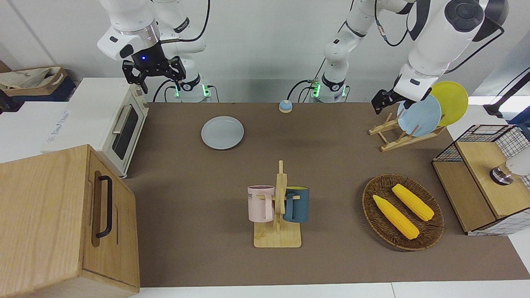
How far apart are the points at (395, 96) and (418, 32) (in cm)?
17.9
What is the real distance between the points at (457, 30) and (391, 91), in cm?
23.7
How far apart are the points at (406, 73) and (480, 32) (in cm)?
15.8
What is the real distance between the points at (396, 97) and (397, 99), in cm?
0.9
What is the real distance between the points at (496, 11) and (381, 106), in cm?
30.0
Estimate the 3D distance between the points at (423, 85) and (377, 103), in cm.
14.2
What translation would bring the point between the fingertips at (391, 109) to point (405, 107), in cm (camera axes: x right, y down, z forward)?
4.2, -0.4, -0.5
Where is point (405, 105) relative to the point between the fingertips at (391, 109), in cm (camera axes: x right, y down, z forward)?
4.1, -1.0, -0.7
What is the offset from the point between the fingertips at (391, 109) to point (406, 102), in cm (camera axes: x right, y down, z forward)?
4.0, -1.8, -1.3
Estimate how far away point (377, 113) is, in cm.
77.2
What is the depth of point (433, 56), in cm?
52.8
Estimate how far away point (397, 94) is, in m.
0.687
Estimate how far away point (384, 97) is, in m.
0.688
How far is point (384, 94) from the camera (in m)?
0.693
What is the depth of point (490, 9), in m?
0.515
